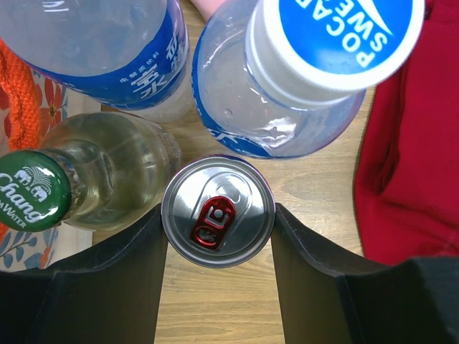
If a grayscale depth render shows close things white and distant things black, which would be whiter, the red-tabbed can near (x=236, y=196) or the Pocari Sweat bottle near (x=337, y=43)?
[a] the Pocari Sweat bottle
[b] the red-tabbed can
[a]
If a spotlight sweeping sideways lit the red-tabbed can near (x=236, y=196) first and then the Pocari Sweat bottle near (x=337, y=43), which way was it moving, left or right?
[a] right
[b] left
[a]
If this photo were flipped left-to-right, would the Pocari Sweat bottle near (x=337, y=43) be to the left or right of the red-tabbed can near (x=236, y=196)?
[a] right
[b] left
[b]
